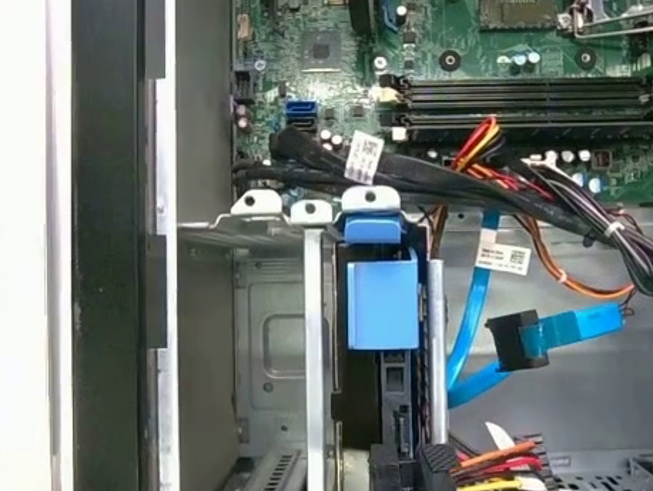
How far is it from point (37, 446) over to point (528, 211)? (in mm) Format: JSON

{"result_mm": 306}

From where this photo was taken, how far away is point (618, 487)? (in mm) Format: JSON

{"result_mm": 280}

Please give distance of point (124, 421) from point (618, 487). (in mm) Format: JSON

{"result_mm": 252}

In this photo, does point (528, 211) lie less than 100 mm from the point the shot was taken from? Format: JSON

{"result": false}

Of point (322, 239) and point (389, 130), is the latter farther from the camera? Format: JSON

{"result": true}

